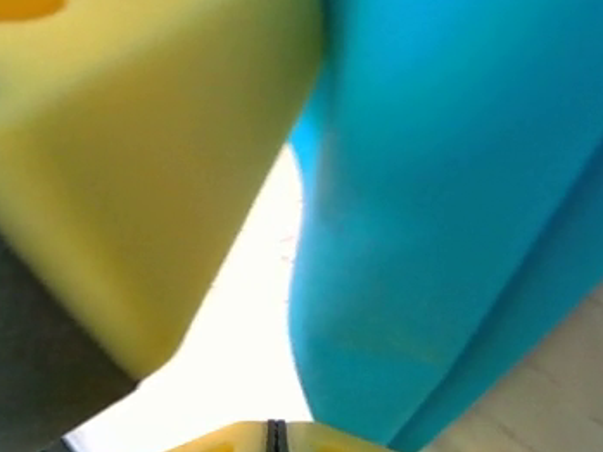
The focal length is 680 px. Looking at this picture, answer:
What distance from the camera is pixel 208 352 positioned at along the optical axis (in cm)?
14.2

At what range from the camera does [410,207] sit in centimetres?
6.5

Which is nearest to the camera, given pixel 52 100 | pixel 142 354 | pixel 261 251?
pixel 52 100

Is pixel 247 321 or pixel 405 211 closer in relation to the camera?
pixel 405 211

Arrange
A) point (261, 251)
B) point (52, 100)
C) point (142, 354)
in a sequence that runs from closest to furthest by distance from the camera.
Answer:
point (52, 100)
point (142, 354)
point (261, 251)

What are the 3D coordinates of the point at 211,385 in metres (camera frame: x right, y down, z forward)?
(-0.020, 0.035, 0.149)

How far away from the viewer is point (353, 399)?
87 millimetres

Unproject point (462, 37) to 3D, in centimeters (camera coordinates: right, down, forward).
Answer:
(1.2, -1.4, 5.2)

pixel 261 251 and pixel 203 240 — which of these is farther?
pixel 261 251

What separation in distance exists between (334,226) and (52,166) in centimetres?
3.9

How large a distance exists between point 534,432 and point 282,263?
4.3 cm

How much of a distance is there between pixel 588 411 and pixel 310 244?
0.034 m

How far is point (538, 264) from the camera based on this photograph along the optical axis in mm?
61

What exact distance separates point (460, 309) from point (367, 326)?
0.53 inches

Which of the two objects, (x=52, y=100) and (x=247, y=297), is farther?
(x=247, y=297)

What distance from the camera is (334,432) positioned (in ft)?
0.277

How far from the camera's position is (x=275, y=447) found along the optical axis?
81 mm

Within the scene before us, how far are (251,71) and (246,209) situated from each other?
0.014 metres

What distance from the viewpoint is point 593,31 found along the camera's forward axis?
0.152 feet

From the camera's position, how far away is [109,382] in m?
0.063

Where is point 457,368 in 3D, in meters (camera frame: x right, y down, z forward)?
(0.016, 0.015, 0.073)

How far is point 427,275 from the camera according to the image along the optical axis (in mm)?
68
